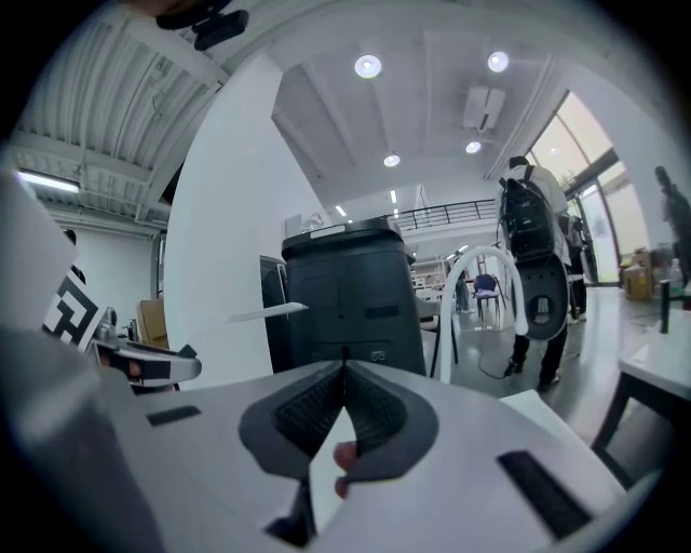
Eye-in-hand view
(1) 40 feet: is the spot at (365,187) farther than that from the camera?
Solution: No.
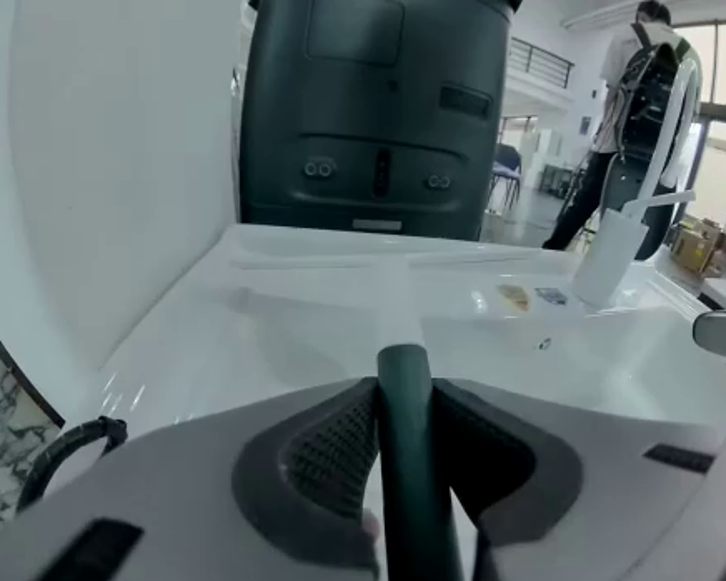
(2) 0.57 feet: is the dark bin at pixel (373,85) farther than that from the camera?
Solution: Yes.
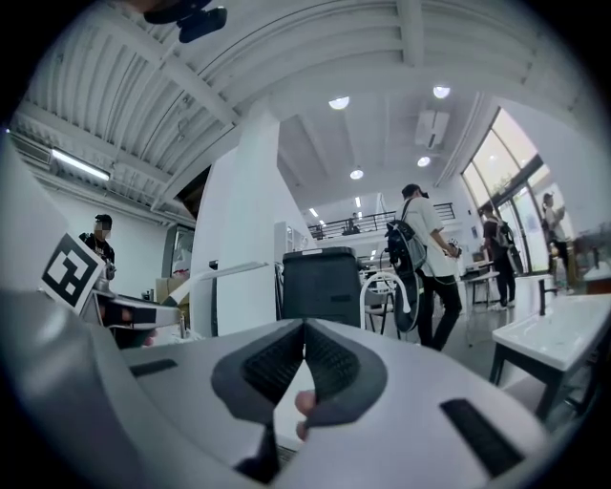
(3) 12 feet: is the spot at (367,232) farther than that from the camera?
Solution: Yes.
